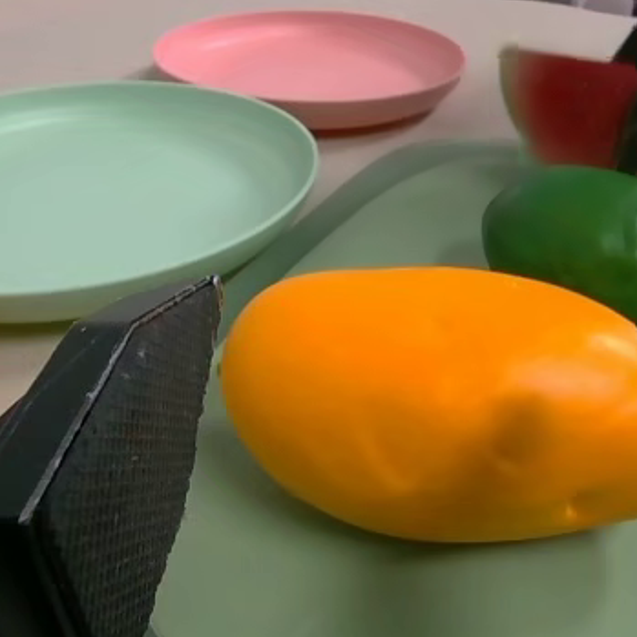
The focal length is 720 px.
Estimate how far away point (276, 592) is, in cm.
15.3
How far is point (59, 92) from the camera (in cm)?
37.3
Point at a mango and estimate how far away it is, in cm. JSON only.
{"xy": [459, 409], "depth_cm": 13.9}
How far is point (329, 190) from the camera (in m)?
0.328
